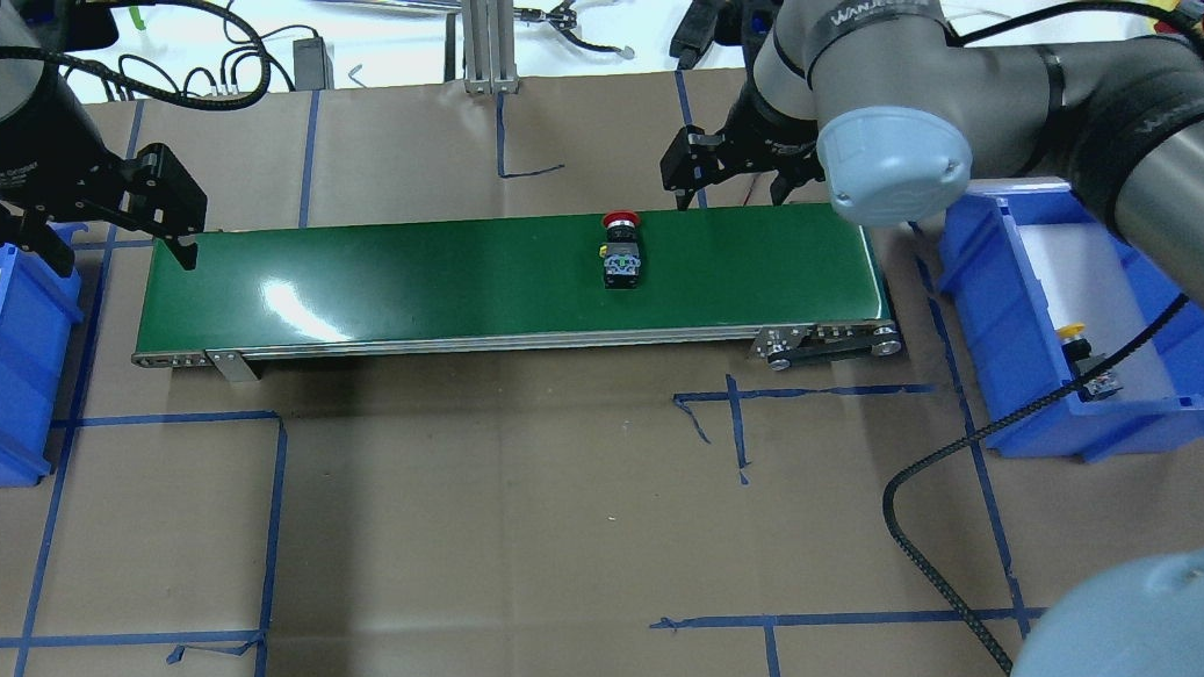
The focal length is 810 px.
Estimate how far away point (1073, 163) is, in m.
0.455
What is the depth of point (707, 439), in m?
0.858
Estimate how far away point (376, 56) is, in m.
1.222
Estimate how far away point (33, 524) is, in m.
0.862
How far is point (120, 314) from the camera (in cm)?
95.8
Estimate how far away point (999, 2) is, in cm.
118.6
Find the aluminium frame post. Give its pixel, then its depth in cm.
(489, 42), 99.5 cm
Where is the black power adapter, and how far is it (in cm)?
(314, 66), 121.0 cm
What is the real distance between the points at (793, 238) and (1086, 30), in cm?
70.8
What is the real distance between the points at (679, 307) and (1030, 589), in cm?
42.9
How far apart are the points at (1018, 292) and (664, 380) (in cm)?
34.4
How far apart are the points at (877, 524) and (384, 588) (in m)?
0.497
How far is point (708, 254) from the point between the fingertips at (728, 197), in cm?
10.7
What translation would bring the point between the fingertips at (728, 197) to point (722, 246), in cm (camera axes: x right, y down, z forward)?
2.4, 2.5, 10.2
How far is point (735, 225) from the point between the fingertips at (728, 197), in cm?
11.8
